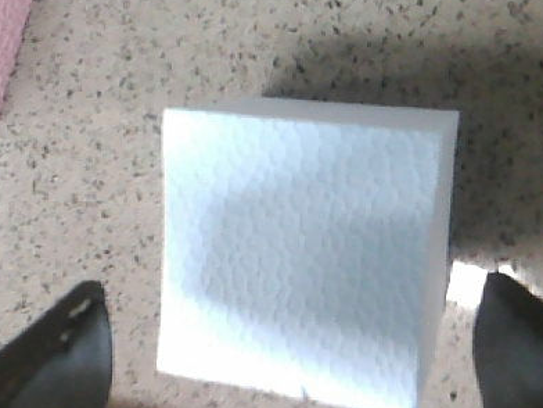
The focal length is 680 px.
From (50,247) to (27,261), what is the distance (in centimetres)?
1.1

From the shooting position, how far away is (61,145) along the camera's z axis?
0.228 meters

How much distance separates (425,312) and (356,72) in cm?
7.8

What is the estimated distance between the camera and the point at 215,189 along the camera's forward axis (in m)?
0.145

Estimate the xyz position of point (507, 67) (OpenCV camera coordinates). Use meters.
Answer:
(0.063, -0.037, 0.180)

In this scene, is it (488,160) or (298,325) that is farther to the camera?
(488,160)

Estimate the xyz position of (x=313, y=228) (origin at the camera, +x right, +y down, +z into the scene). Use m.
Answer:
(0.009, 0.005, 0.139)

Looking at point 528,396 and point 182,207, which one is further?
point 182,207

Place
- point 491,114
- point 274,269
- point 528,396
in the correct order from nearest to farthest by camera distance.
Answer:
point 528,396
point 274,269
point 491,114

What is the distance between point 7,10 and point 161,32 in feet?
0.158

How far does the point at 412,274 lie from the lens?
5.32 inches

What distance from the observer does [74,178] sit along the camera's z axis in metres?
0.229

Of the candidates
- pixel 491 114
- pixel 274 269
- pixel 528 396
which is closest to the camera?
pixel 528 396

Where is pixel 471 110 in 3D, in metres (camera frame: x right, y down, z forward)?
(0.055, -0.026, 0.184)

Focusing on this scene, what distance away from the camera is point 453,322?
0.199 m

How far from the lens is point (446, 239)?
0.600 ft

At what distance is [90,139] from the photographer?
0.224 meters

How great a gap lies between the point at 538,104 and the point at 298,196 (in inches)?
3.19

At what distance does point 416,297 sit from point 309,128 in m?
0.039

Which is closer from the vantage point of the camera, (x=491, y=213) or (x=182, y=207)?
(x=182, y=207)

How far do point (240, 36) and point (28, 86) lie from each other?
77 mm

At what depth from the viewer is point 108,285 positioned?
233mm

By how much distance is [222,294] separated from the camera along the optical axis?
14.9 centimetres
